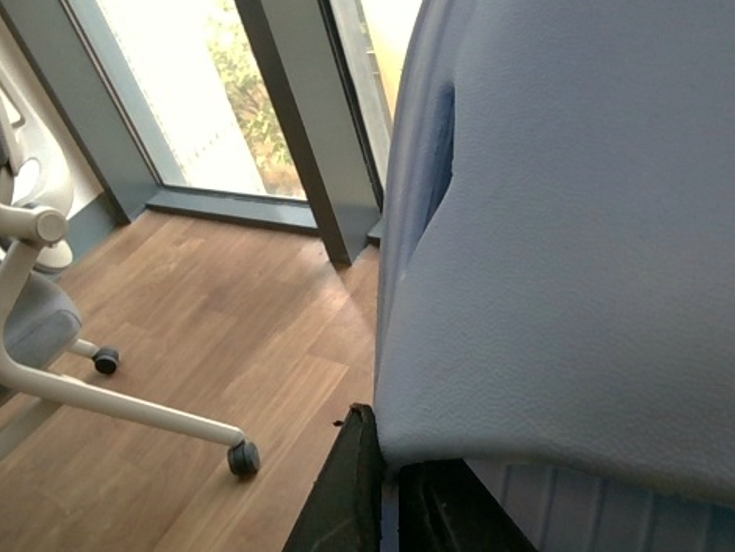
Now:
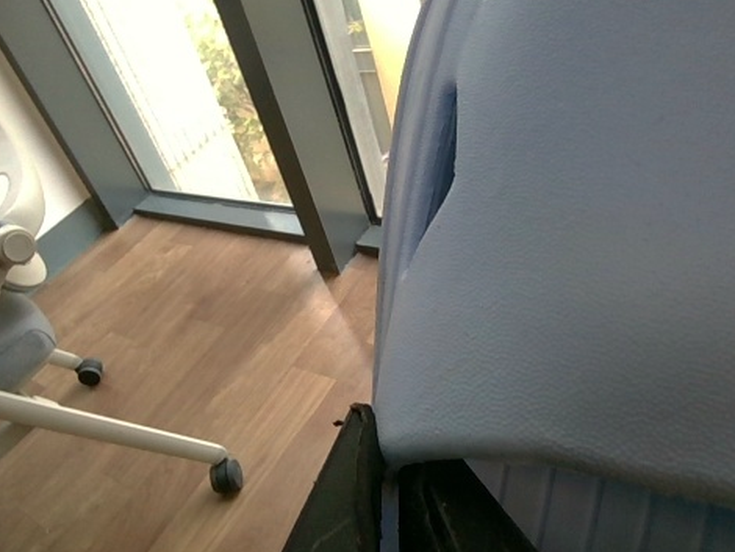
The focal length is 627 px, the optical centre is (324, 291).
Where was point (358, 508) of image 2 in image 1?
on the gripper
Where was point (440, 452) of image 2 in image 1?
on the gripper
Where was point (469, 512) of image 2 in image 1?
on the gripper
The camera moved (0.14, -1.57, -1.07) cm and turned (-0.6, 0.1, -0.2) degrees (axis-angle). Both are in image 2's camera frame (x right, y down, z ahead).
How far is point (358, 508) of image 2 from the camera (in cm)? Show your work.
In image 1: it moves with the camera, so can't triangulate
Estimated depth ~ 7.1 cm
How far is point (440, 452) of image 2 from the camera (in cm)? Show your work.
In image 1: it moves with the camera, so can't triangulate
Estimated depth ~ 7.4 cm
